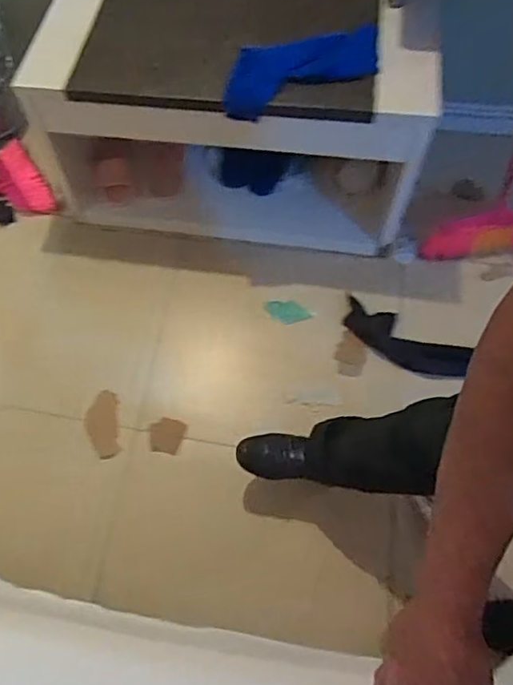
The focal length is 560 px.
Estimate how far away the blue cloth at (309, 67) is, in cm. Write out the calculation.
Endpoints: (224, 90), (377, 59)
Physical size ~ 35.3 cm
Apparent size = sqrt((377 - 224)**2 + (90 - 59)**2) = 156 px
Distance = focal length * physical size / apparent size = 560 * 35.3 / 156 = 126.7 cm
